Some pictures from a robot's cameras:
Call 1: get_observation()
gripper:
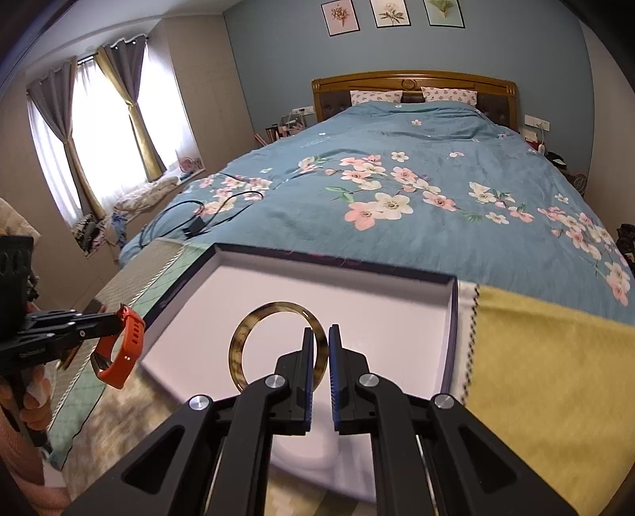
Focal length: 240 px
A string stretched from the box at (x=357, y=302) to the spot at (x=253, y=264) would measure 14 centimeters.
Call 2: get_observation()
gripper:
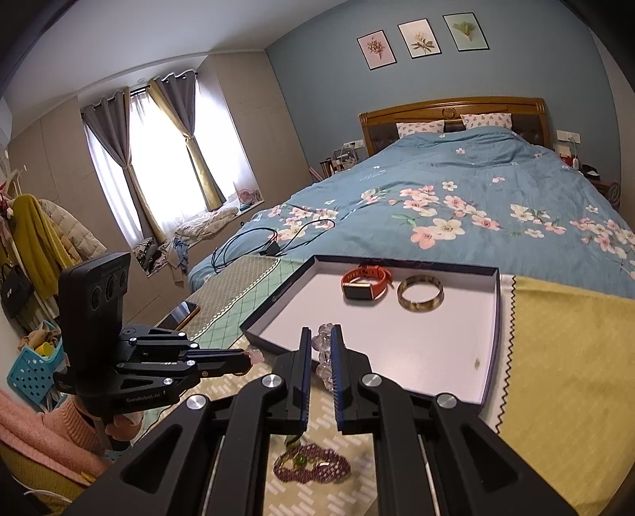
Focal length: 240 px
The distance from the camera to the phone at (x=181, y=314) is 45 centimeters.
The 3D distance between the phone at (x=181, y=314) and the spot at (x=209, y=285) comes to 12 centimeters.
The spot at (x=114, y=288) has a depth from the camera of 15 centimeters.
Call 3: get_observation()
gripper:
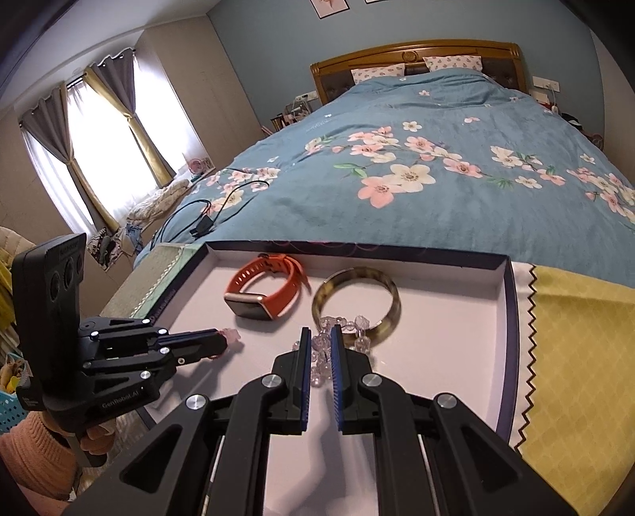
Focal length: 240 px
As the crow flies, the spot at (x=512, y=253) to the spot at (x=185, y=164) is 284 centimeters.
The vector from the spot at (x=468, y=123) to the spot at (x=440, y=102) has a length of 43 centimeters.
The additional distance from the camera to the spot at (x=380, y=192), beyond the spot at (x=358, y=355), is 28 centimeters.
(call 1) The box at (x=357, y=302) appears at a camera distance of 23 centimeters.
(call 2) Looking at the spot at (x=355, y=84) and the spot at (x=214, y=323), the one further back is the spot at (x=355, y=84).
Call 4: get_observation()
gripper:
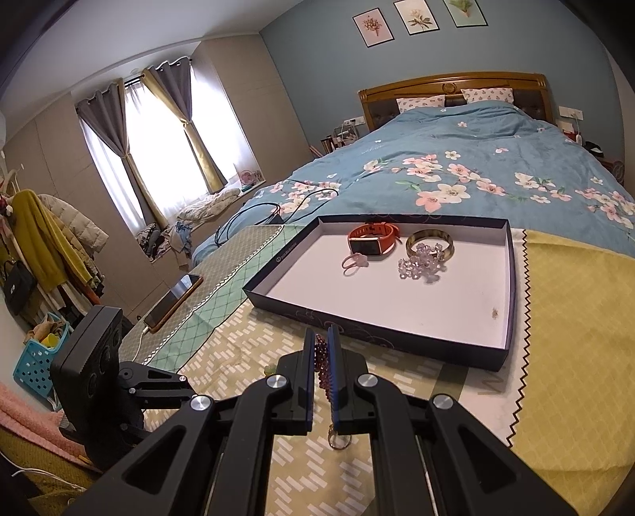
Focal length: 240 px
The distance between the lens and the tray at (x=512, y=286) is 17 centimeters.
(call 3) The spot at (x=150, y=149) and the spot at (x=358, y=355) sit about 271 centimeters from each other.
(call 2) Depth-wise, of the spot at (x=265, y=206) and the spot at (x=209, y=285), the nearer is the spot at (x=209, y=285).
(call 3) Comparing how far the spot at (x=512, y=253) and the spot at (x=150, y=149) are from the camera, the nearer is the spot at (x=512, y=253).
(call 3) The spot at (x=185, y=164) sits 217 centimeters from the camera.
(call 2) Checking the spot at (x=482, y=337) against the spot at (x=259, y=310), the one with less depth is the spot at (x=482, y=337).
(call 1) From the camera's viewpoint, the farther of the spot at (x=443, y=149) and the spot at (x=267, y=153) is the spot at (x=267, y=153).
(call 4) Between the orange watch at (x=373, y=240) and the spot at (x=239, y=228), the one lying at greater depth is the spot at (x=239, y=228).
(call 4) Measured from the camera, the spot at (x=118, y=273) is 152 centimeters away.
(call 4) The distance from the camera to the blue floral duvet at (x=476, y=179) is 56 centimeters.
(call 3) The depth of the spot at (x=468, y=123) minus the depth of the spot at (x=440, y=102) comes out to -27 centimeters.
